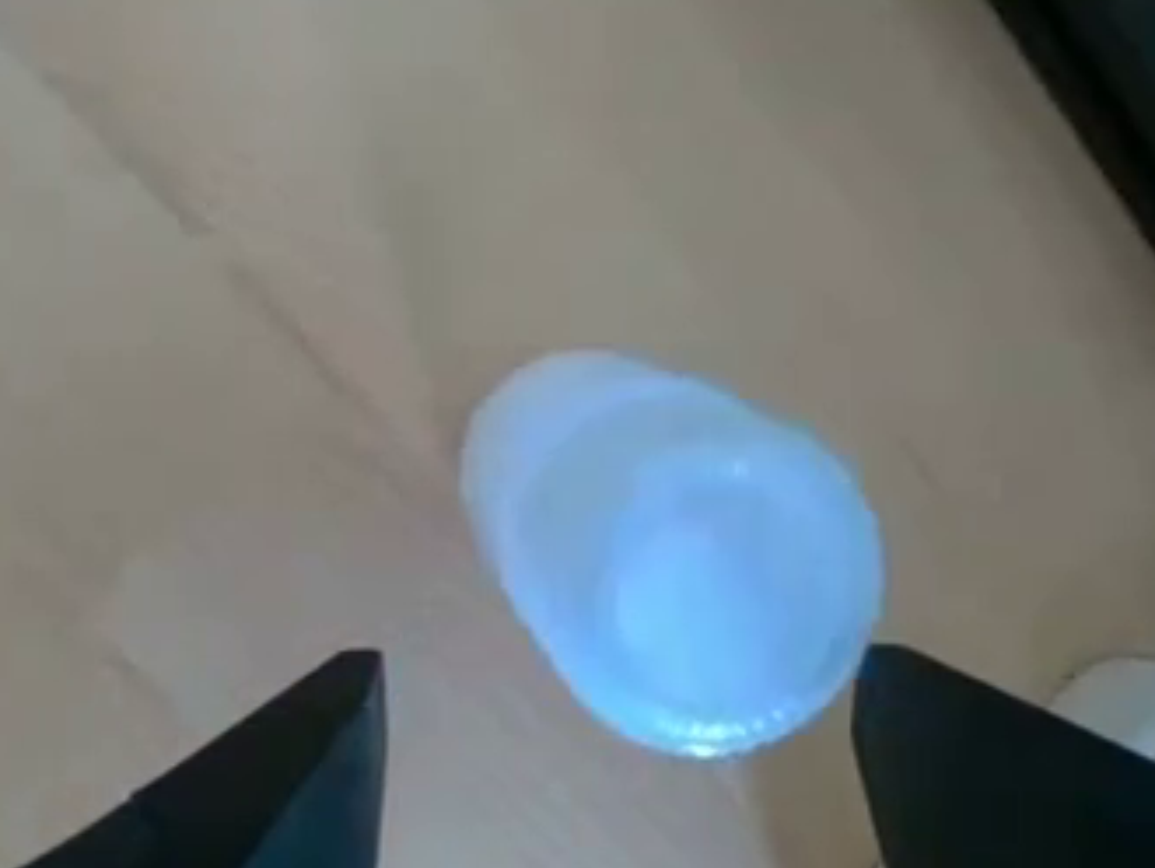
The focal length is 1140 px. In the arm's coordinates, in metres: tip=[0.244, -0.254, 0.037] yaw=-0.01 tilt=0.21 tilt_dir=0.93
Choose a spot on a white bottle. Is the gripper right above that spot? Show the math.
White bottle: at (673, 519)
Where the gripper would land: (621, 707)
Gap right in the picture ≈ 0.003 m
Gap up in the picture ≈ 0.019 m
Picture right, in the arm's axes = (cos(yaw), sin(yaw)) = (cos(-0.01), sin(-0.01)) = (1.000, -0.010)
Picture up, in the arm's axes = (-sin(yaw), cos(yaw)) = (0.010, 1.000)
Move = gap right × picture right + gap up × picture up = 0.003 × (1.000, -0.010) + 0.019 × (0.010, 1.000) = (0.003, 0.019) m
Target = tip + move = (0.244, -0.254) + (0.003, 0.019) = (0.247, -0.235) m
Length of the move = √(0.003² + 0.019²) = 0.019 m
Lined up (within 0.02 m)? 0.019 < 0.02, so yes
